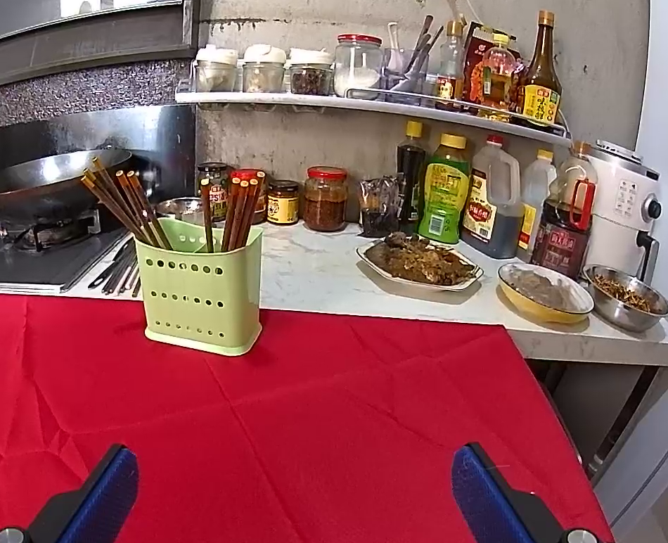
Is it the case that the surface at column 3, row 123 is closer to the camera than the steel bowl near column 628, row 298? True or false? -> False
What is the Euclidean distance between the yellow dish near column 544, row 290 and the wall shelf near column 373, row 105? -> It comes to 17.9 inches.
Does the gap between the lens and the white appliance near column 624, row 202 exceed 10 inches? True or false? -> True
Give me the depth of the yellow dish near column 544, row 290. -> It's roughly 27.1 inches from the lens.
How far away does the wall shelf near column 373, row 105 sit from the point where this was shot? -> Its depth is about 30.9 inches.
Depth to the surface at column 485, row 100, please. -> 32.0 inches, roughly.
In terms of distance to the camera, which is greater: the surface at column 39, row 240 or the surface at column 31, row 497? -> I'd go with the surface at column 39, row 240.
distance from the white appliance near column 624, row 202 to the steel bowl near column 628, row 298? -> I get 7.9 inches.
